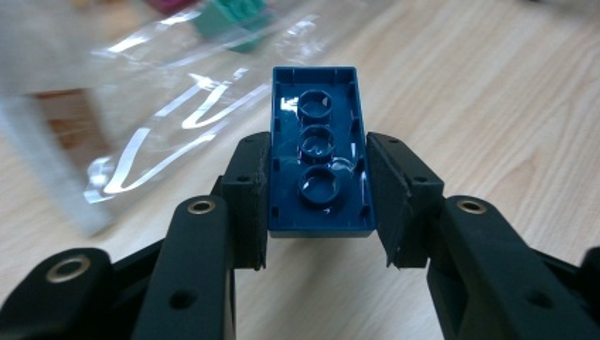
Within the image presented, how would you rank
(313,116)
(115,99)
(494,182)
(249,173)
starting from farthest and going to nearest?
(115,99)
(494,182)
(313,116)
(249,173)

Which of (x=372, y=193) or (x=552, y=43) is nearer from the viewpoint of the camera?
(x=372, y=193)

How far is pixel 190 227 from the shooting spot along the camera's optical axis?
0.220 ft

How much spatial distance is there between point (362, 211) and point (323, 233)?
1.5 centimetres

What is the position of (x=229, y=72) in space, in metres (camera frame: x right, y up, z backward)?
(-0.040, 0.056, -0.177)

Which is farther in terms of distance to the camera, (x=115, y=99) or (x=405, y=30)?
(x=405, y=30)

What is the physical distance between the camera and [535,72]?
18.1 cm

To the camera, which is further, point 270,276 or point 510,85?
point 510,85

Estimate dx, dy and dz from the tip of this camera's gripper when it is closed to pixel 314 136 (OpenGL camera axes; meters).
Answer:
(0.001, 0.008, -0.006)

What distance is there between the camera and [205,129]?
157 millimetres

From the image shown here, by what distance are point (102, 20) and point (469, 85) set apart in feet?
0.765

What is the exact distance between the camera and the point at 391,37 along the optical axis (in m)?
0.195

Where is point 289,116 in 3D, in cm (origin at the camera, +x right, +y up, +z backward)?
(-0.4, 2.1, -12.2)

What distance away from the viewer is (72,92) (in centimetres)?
10.5

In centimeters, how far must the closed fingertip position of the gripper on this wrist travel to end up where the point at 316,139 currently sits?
0.9

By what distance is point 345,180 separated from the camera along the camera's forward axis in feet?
0.346

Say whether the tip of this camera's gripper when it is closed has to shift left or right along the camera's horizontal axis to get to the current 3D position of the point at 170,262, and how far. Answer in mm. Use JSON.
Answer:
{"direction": "left", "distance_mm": 29}

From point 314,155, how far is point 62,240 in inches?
4.43

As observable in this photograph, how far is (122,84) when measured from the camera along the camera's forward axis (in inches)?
6.77

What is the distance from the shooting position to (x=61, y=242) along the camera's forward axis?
5.01 inches

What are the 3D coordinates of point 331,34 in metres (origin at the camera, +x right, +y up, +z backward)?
(0.020, 0.086, -0.195)

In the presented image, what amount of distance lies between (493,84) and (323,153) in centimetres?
13.2

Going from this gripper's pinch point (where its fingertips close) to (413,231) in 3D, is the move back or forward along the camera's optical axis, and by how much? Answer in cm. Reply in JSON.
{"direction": "back", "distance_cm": 2.6}

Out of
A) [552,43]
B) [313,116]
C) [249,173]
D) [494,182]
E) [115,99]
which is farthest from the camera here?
[552,43]

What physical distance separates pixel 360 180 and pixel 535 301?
2.41 inches

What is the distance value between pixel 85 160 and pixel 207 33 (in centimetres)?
11.3

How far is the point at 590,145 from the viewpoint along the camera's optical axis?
0.505 feet
